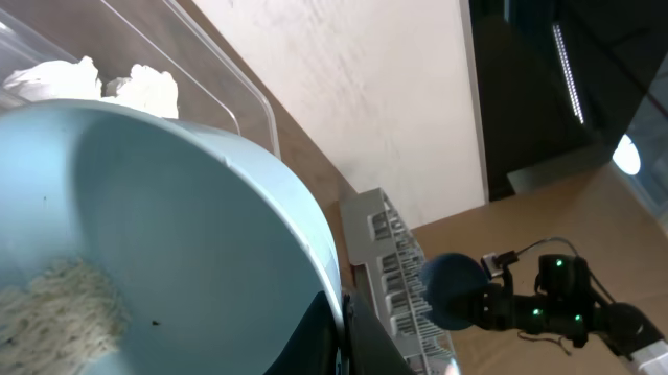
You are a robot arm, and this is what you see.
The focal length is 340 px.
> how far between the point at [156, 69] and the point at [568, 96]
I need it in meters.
About 0.968 meters.
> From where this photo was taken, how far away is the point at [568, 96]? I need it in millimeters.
Roughly 865 millimeters.
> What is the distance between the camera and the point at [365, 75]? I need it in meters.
Somewhere near 0.637 meters.
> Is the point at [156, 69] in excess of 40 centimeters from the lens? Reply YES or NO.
NO
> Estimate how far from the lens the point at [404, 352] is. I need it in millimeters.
About 584 millimeters from the camera.
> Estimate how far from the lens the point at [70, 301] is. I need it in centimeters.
12.2 centimeters, roughly.
